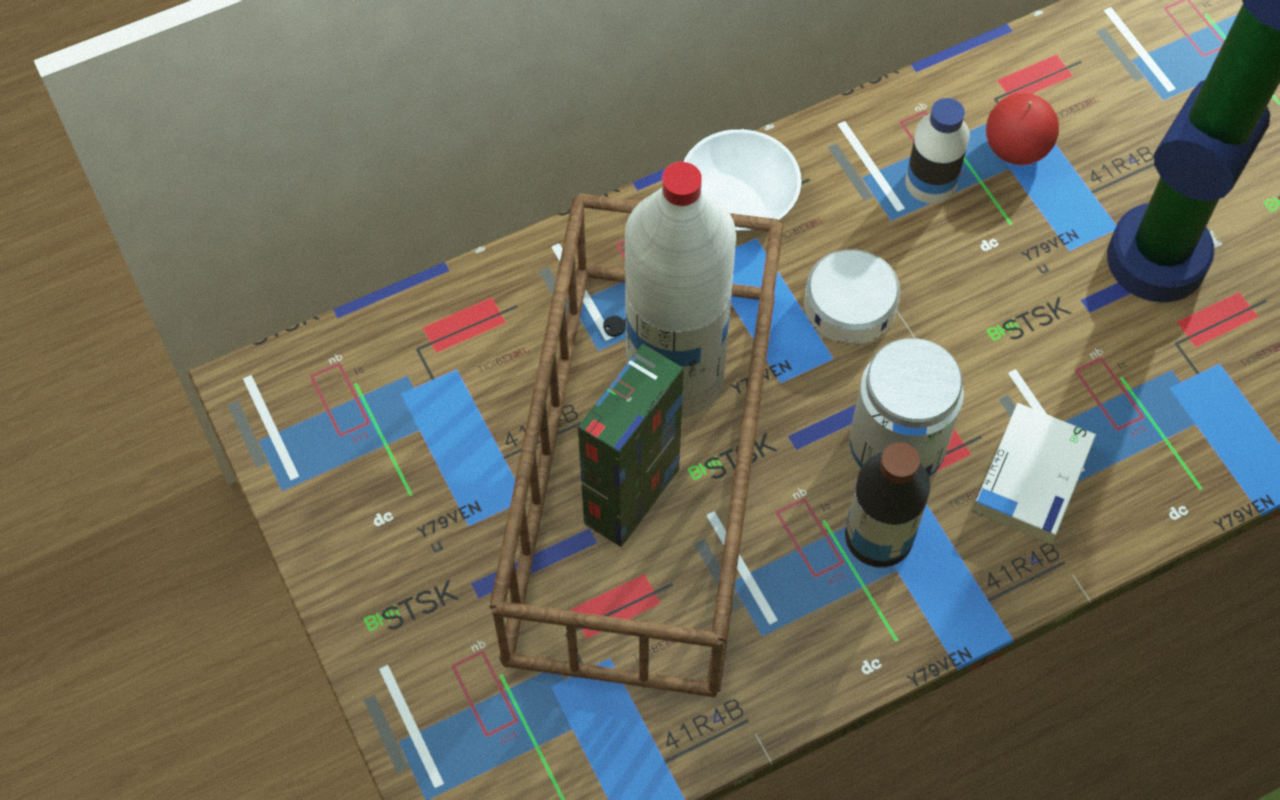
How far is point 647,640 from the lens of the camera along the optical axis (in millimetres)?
1456

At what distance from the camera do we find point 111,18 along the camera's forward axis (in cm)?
274.4

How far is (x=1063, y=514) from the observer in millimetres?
1600

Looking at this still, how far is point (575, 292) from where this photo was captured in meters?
1.668

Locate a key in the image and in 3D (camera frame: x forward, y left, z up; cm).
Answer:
(614, 326), at (170.7, 2.3, 6.7)

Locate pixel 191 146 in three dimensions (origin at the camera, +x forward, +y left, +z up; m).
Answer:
(1.818, 0.435, 0.246)

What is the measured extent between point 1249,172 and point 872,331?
1.373 feet

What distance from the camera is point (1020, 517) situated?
1598 mm

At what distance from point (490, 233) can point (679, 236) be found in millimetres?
790

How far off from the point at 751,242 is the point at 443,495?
379mm

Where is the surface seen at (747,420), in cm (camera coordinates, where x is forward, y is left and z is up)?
(152.1, -8.7, -1.7)

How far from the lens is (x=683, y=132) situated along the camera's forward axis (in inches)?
87.29

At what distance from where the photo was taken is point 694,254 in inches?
57.05

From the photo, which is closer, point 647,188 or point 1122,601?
point 647,188

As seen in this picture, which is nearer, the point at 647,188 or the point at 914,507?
the point at 914,507

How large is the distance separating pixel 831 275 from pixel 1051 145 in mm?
255

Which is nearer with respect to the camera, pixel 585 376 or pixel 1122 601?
pixel 585 376

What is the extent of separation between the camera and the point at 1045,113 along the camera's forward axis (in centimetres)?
174.9
